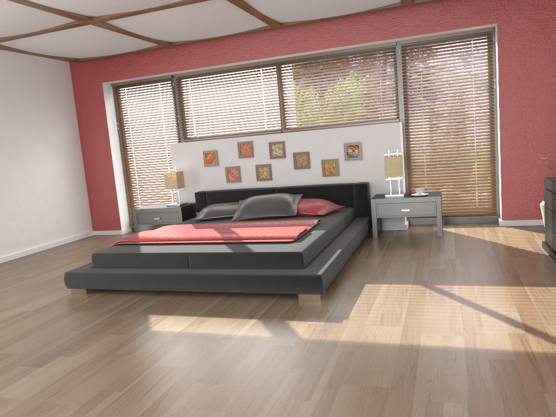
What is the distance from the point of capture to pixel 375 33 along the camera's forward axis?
530 centimetres

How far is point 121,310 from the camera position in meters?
3.44

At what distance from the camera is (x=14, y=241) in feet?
18.7

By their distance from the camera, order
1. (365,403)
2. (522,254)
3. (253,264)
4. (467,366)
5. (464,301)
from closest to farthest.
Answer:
(365,403) < (467,366) < (464,301) < (253,264) < (522,254)

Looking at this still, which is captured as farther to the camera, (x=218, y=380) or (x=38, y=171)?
(x=38, y=171)

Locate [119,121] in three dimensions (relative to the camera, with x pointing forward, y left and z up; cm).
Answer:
(675, 223, 121)

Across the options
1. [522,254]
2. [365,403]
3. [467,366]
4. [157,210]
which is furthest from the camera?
[157,210]

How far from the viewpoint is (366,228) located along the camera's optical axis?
501 cm

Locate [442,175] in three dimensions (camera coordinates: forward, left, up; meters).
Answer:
(5.47, -1.87, 0.37)

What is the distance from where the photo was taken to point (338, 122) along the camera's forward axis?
5770 mm

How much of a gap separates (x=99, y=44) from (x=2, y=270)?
8.71 feet

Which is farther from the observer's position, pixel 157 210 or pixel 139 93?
pixel 139 93

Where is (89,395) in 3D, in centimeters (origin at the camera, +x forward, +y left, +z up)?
(225, 88, -87)

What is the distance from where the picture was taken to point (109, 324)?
3.17 meters

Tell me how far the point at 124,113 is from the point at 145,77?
620 mm

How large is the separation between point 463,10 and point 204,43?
3.00 metres

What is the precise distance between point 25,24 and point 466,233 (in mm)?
4690

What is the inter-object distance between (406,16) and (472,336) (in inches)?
151

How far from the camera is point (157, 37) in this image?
532 cm

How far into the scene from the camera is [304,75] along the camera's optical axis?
586 centimetres

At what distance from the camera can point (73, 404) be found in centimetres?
218

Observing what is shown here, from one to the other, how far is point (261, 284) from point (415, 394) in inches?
60.9

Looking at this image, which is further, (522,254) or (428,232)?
(428,232)
